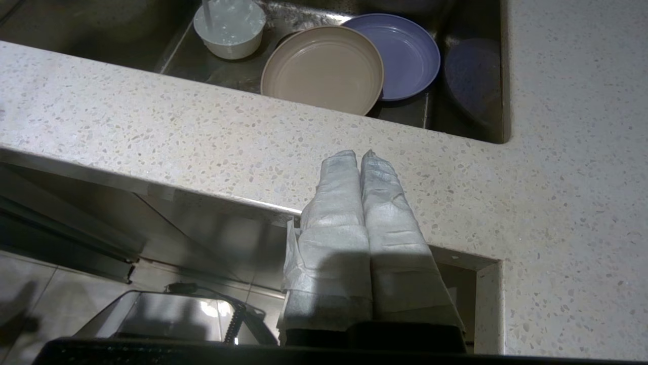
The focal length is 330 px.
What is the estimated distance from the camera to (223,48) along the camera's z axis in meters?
0.538

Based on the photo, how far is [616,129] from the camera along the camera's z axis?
275 mm

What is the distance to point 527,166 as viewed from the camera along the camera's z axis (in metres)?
0.257

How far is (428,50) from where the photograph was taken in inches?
21.31

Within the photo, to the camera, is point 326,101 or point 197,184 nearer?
point 197,184

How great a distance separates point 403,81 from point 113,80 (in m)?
0.410

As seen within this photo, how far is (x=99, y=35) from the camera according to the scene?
424mm

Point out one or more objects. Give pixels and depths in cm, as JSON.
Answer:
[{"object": "counter", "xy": [152, 131], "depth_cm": 25.6}]

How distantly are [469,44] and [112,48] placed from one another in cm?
47.9

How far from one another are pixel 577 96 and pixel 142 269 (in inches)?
41.79

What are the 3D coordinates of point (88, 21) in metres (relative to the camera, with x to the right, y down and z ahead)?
(-0.299, -0.206, 0.405)

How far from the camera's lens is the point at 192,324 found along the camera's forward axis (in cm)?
71.5

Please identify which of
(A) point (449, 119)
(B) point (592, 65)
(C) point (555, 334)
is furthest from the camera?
(A) point (449, 119)

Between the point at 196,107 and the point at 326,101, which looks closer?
the point at 196,107

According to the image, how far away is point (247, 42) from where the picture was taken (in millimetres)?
536

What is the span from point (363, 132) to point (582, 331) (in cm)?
20.0

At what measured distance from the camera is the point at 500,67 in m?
0.304

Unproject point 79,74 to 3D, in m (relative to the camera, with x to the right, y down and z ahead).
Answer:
(-0.212, -0.095, 0.277)
